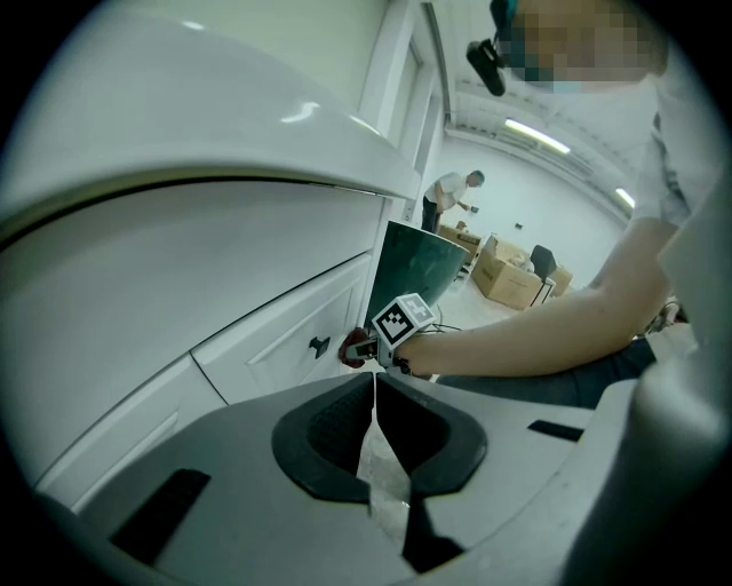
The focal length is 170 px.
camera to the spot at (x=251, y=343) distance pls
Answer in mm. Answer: 123
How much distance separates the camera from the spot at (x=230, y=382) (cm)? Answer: 11.0
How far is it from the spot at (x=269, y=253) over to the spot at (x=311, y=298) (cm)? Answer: 8.0
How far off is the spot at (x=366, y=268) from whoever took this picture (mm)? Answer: 316
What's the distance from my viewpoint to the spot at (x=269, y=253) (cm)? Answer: 11.4
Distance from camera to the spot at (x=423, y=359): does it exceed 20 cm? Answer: yes
